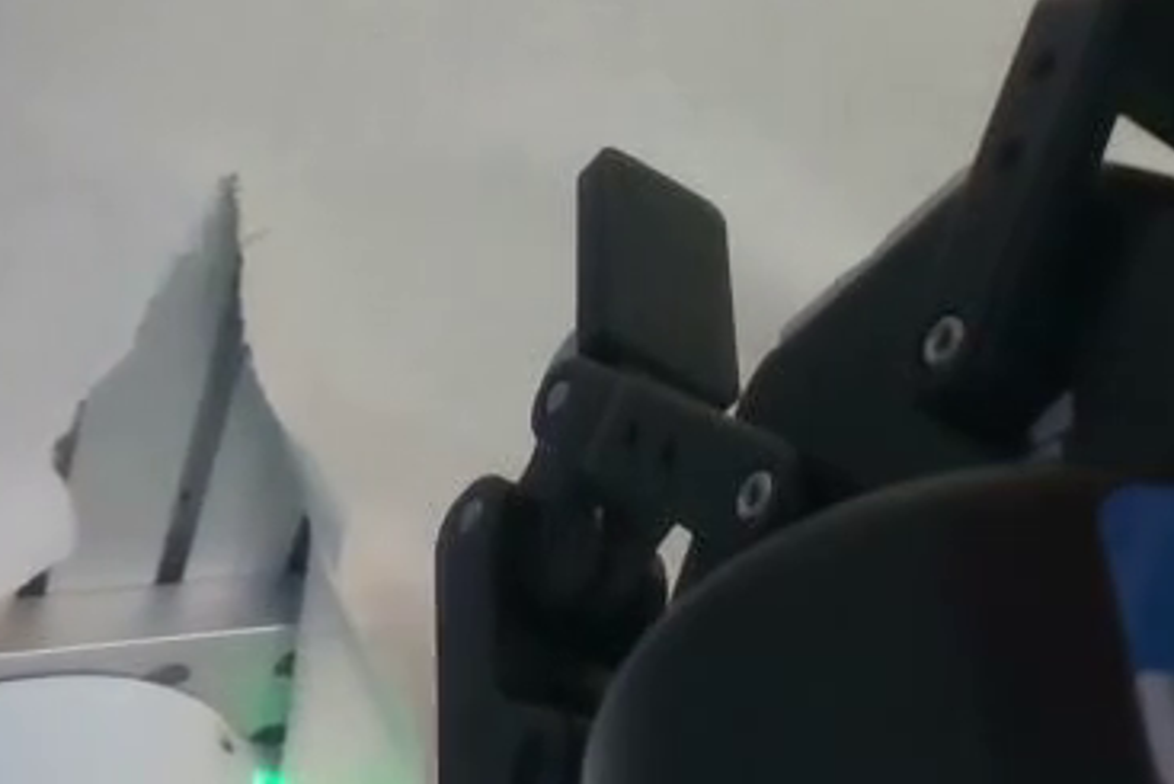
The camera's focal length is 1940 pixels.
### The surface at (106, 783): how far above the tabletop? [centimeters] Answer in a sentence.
Measured up from the tabletop, the surface at (106, 783) is at 4.6 cm.

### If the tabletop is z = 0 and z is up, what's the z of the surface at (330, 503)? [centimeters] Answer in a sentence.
Measured up from the tabletop, the surface at (330, 503) is at 3.2 cm.

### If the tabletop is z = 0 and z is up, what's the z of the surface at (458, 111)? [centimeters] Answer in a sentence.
The surface at (458, 111) is 0.0 cm above the tabletop.

